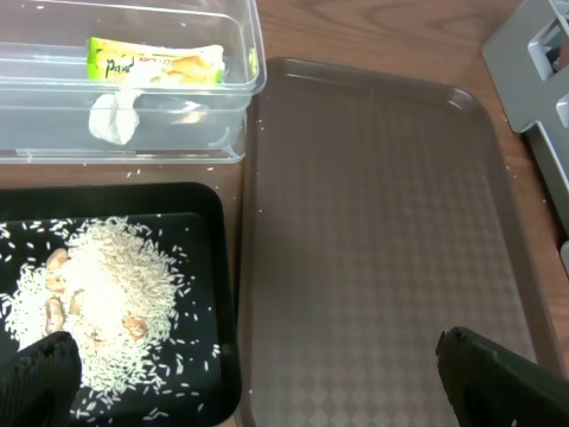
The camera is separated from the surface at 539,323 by 15.3 inches.
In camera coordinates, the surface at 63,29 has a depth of 14.5 inches.
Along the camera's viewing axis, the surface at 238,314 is 12.7 inches out.
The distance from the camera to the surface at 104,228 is 12.8 inches.
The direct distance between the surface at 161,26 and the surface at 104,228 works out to 8.2 inches.
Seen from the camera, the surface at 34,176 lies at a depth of 13.0 inches.
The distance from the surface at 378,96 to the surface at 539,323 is 11.7 inches.
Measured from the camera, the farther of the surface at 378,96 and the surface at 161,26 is the surface at 378,96.
